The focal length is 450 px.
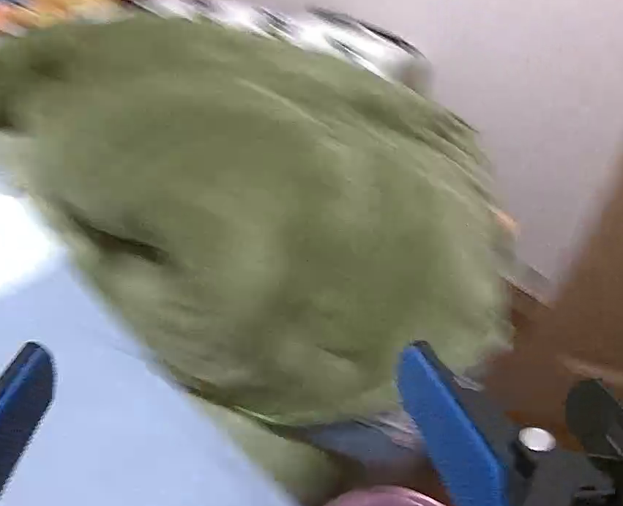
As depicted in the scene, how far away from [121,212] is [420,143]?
40.0cm

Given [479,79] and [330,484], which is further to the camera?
[479,79]

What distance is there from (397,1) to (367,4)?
0.11 meters

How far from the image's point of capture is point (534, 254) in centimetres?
131.0

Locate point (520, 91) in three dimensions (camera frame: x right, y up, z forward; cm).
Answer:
(61.6, 44.0, 113.4)

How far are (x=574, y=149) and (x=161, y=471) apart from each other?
49.55 inches

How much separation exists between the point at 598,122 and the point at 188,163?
113.0 centimetres

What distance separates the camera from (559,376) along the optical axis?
946 mm

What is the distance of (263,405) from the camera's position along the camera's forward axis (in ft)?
1.50

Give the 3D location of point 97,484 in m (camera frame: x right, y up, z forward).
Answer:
(-0.202, -0.239, 0.372)

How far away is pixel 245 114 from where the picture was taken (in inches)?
19.94

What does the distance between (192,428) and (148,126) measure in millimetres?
376

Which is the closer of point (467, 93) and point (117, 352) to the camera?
point (117, 352)

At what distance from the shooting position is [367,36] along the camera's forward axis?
3.715 feet

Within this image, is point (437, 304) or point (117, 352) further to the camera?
point (117, 352)

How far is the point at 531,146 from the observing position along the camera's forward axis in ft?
3.88

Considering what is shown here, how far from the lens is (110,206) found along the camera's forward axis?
546 mm

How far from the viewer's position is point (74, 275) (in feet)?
1.90

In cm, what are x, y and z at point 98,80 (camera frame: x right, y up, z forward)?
(-38.2, 31.5, 71.1)

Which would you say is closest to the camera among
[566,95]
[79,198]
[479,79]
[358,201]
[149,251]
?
[358,201]

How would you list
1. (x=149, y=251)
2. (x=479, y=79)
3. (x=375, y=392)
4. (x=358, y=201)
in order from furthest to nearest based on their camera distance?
(x=479, y=79), (x=149, y=251), (x=358, y=201), (x=375, y=392)

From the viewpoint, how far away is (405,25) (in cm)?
123.9

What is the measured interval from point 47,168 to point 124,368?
414 mm
